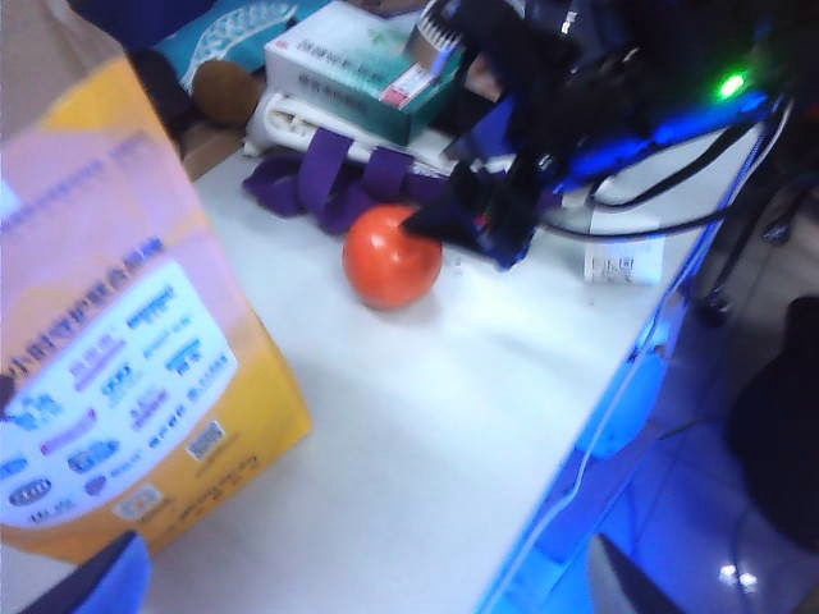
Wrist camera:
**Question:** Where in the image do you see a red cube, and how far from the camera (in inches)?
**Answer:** not in the image

